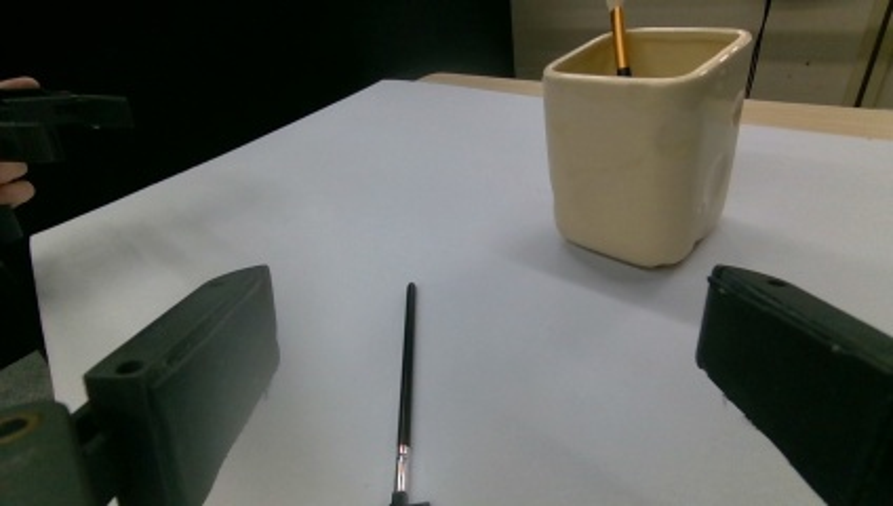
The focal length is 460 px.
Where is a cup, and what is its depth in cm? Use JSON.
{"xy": [641, 129], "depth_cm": 20.8}
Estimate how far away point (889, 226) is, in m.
0.248
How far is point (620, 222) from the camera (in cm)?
24.5
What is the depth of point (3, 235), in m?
0.354
